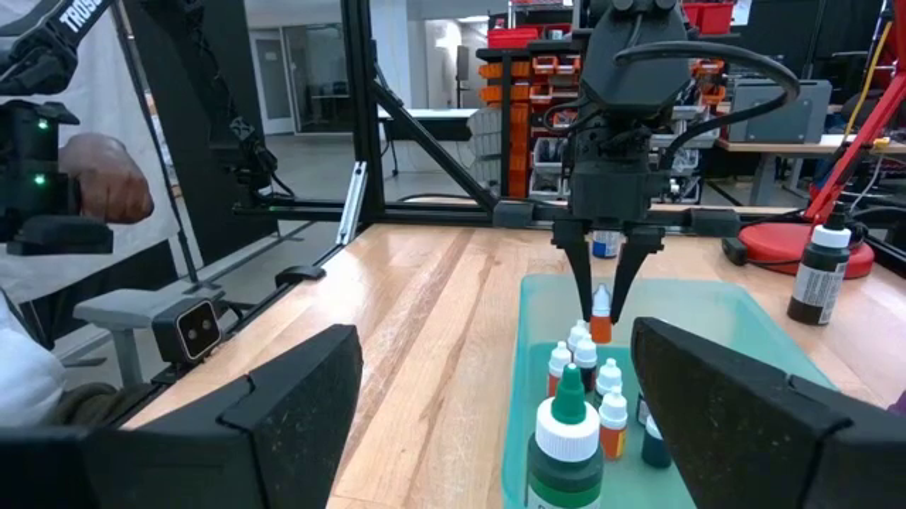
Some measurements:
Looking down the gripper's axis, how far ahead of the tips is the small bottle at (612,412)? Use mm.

approximately 141 millimeters

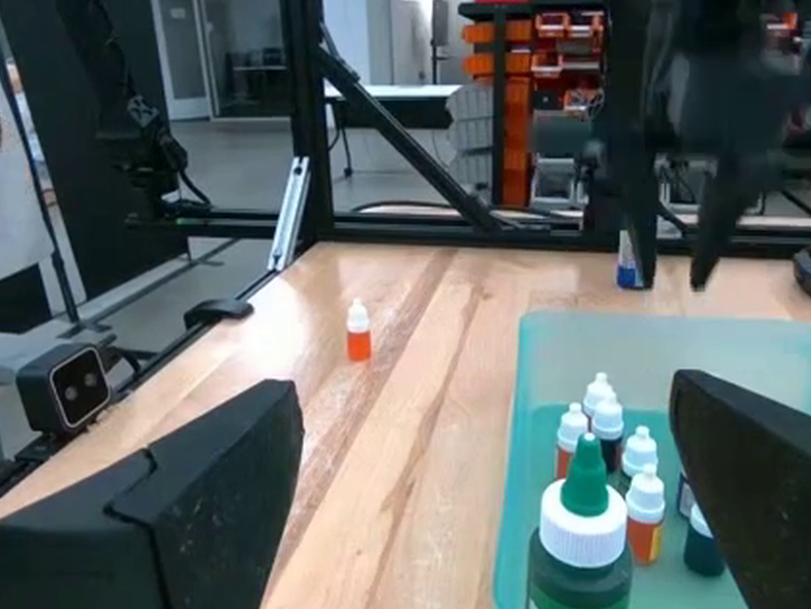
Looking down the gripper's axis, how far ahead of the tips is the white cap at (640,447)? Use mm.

approximately 173 millimeters

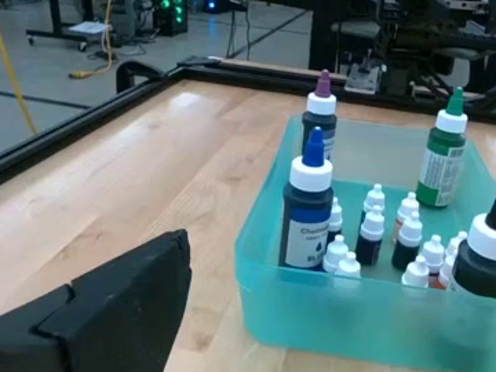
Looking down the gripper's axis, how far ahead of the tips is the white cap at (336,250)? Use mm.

approximately 165 millimeters

